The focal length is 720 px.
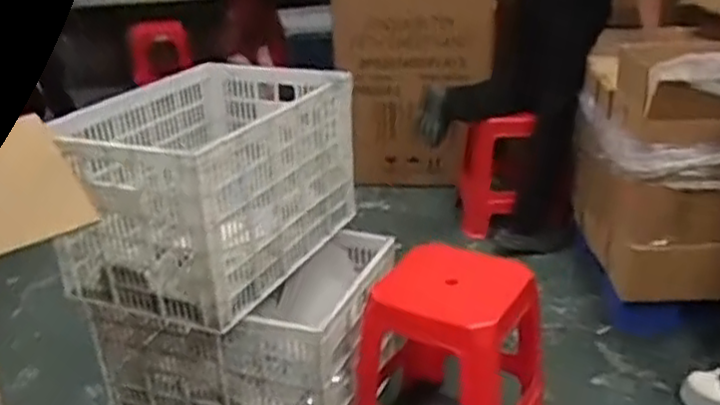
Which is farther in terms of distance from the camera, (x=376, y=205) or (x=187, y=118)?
(x=376, y=205)

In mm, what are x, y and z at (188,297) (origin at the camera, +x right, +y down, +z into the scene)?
(-350, 195, 1471)

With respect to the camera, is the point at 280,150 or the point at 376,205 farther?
the point at 376,205

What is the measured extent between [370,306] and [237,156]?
41.3cm

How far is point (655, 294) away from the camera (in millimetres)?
2028

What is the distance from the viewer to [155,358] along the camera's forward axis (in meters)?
1.686

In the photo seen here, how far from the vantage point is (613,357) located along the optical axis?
1.926 metres

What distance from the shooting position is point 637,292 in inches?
81.63

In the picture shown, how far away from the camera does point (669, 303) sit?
2059mm

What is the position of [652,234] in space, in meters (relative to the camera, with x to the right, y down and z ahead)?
(0.775, 0.086, 1.905)

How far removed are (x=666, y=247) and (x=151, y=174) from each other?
4.429 feet

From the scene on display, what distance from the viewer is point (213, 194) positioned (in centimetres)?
141.2

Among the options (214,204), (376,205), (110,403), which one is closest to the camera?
(214,204)

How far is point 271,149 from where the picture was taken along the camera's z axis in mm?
1565

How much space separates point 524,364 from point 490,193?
0.888m

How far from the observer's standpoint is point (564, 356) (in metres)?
1.887

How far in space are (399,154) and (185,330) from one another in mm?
1418

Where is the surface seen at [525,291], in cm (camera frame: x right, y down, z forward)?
(34.8, 18.8, 151.7)

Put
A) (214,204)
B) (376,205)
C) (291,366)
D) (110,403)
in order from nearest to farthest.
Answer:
1. (214,204)
2. (291,366)
3. (110,403)
4. (376,205)

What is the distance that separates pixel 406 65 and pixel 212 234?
1491 millimetres

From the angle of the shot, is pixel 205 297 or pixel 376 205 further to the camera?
pixel 376 205

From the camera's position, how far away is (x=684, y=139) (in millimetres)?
1799

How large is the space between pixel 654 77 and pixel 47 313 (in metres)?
1.810
